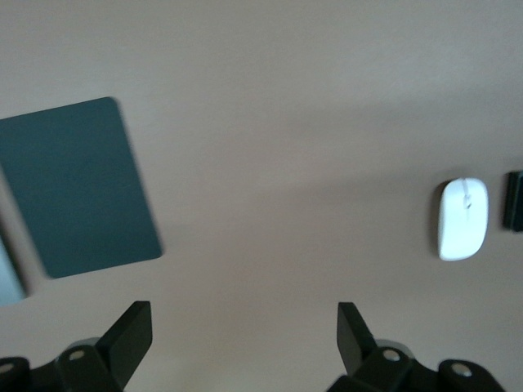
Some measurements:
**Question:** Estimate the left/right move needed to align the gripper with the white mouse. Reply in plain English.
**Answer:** Around 26.5 centimeters right.

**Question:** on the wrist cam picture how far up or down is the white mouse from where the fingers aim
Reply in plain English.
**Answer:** A correction of 3.1 centimeters up.

